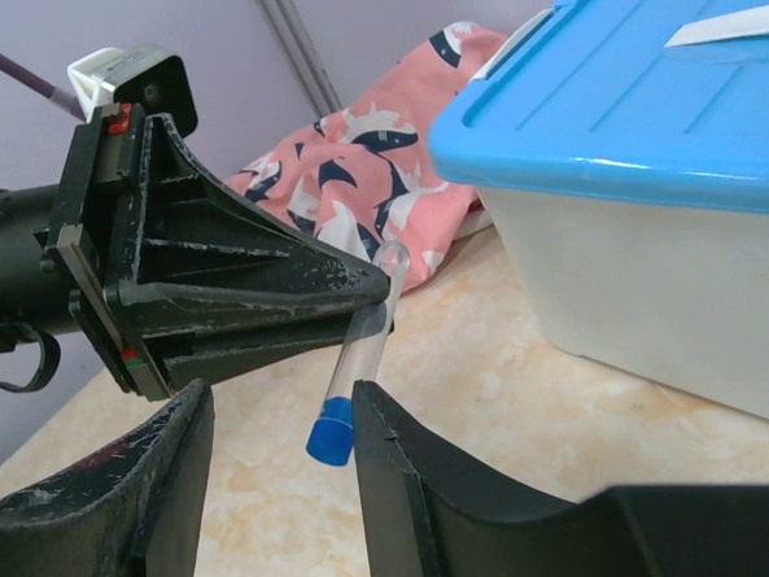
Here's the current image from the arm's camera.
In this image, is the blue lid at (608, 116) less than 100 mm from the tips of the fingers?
Nope.
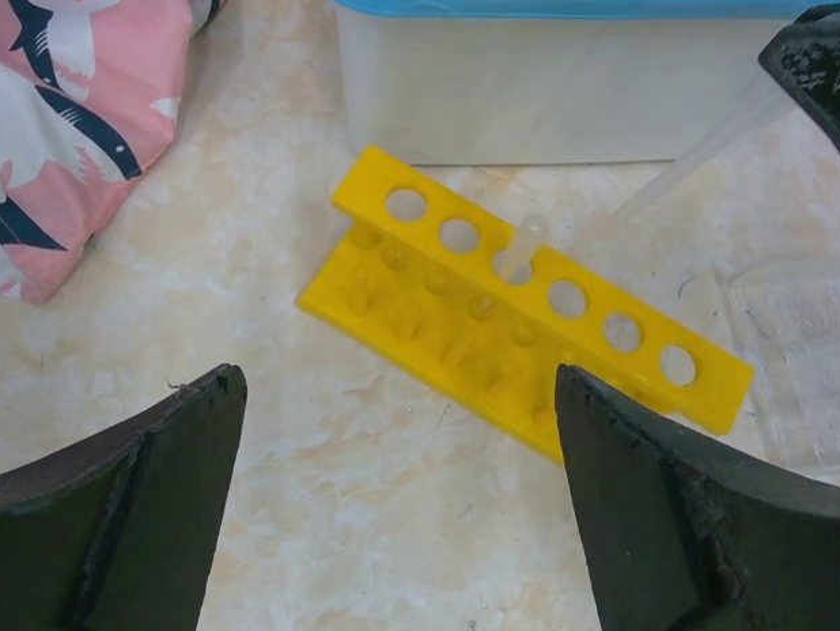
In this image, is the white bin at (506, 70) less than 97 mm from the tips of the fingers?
Nope.
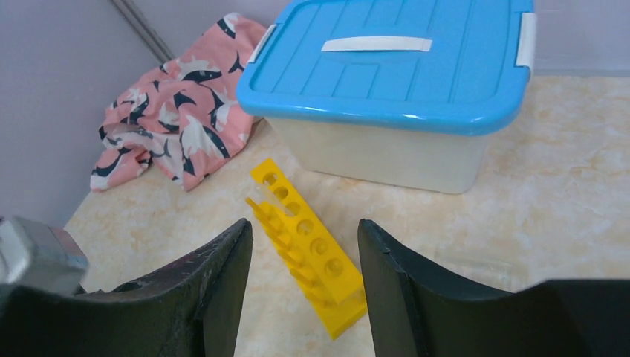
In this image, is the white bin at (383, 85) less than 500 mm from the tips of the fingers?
Yep.
